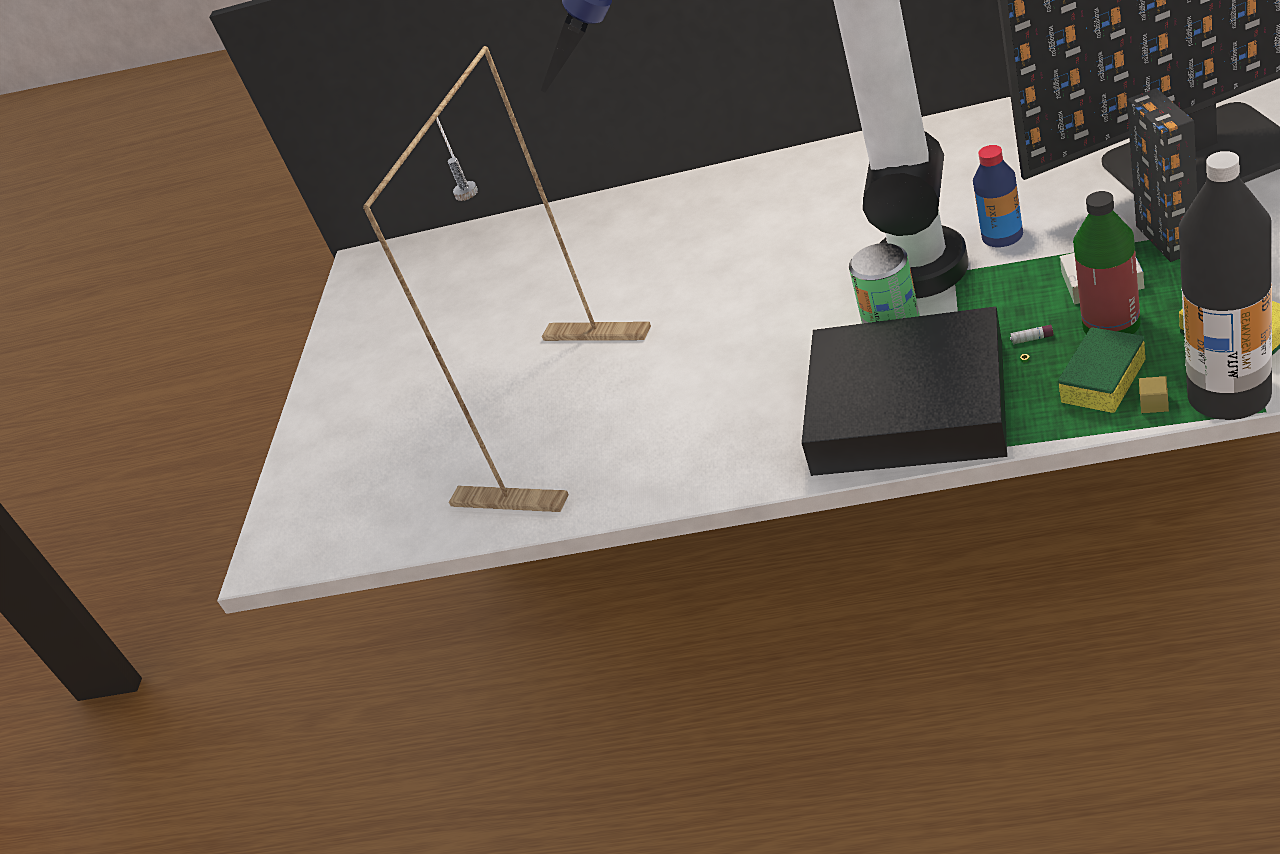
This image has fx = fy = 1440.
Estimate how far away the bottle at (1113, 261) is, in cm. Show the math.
True size ≈ 6.5 cm
Edge pixels: (1076, 265), (1135, 260)
Apparent size = √((1135 − 1076)² + (265 − 260)²) = 59 px
Distance from the camera = focal length × true size ÷ apparent size = 1440 × 6.5 ÷ 59 = 158.6 cm
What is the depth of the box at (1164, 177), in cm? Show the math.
True size ≈ 21.3 cm
Edge pixels: (1158, 90), (1171, 261)
Apparent size = √((1171 − 1158)² + (261 − 90)²) = 171 px
Distance from the camera = focal length × true size ÷ apparent size = 1440 × 21.3 ÷ 171 = 179.4 cm
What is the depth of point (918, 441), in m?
1.641
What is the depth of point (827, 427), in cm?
167.6
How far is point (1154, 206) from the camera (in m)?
1.789
